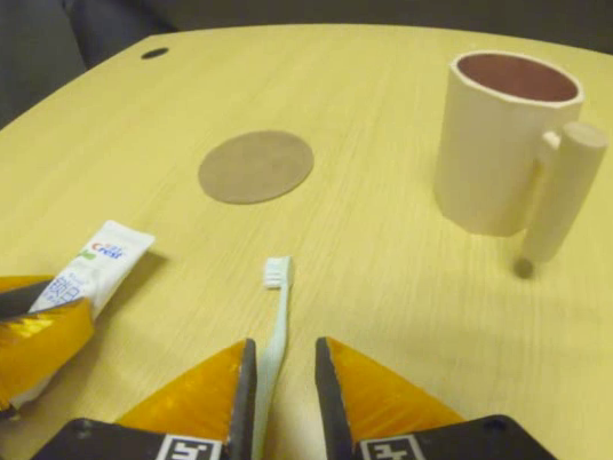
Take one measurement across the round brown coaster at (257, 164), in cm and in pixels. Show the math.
Physical size ≈ 9.1 cm
Edge pixels: (199, 181), (311, 153)
Size in the image = √((311 - 199)² + (181 - 153)²) = 115 px
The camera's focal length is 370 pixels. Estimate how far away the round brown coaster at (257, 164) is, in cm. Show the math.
Depth = focal length · physical size / size in the image = 370 · 9.1 / 115 = 29.3 cm
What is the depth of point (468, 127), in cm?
16.9
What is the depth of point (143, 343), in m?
0.170
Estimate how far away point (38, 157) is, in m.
0.367
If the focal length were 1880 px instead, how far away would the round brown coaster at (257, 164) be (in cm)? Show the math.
Depth = focal length · physical size / size in the image = 1880 · 9.1 / 115 = 148.8 cm
